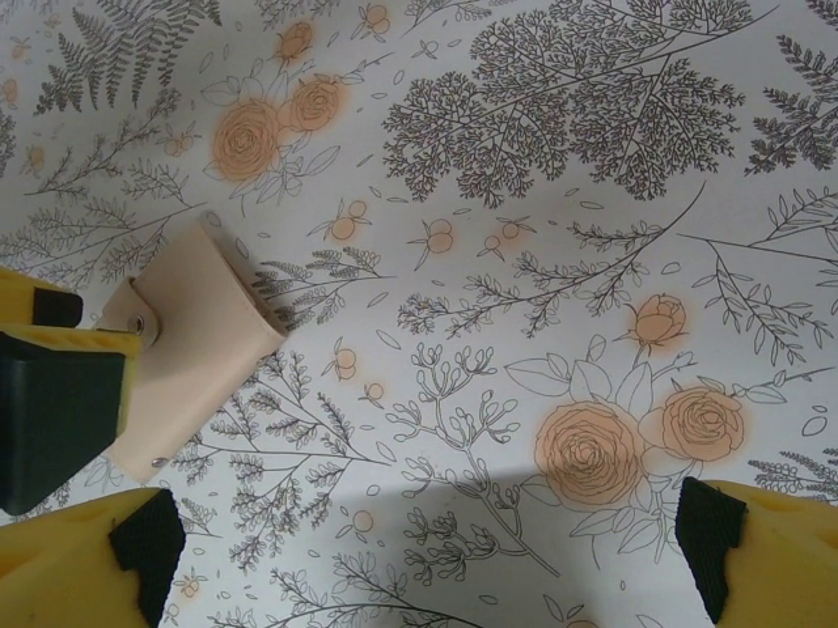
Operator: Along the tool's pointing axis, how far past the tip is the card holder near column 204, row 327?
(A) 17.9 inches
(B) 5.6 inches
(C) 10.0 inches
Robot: (B)
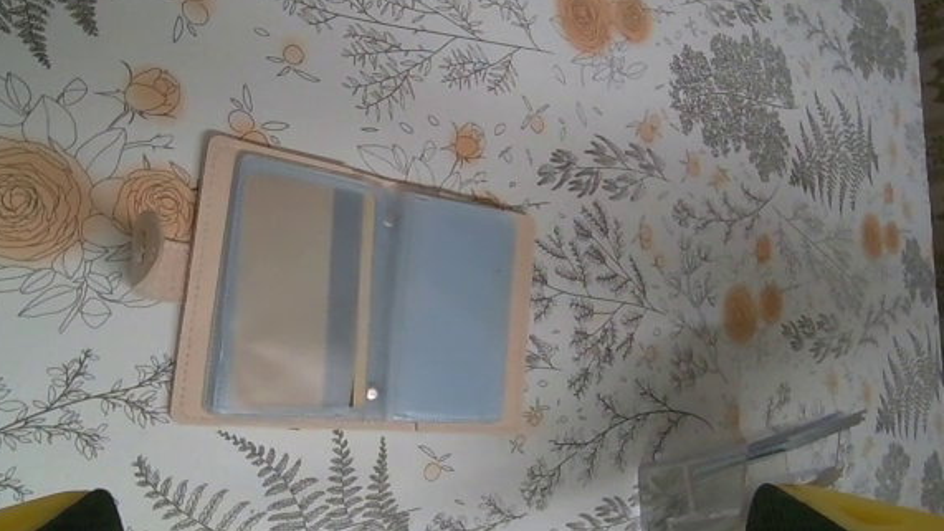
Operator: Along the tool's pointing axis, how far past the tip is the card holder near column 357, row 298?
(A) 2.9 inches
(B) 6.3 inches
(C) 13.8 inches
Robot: (B)
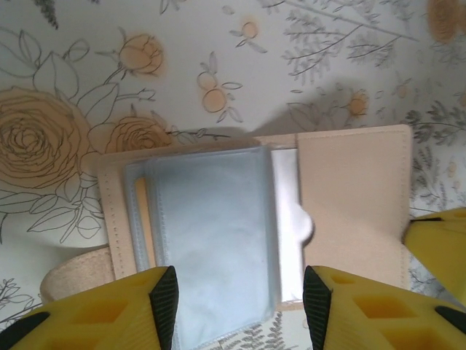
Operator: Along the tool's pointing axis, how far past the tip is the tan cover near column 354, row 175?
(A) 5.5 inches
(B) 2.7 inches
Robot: (B)
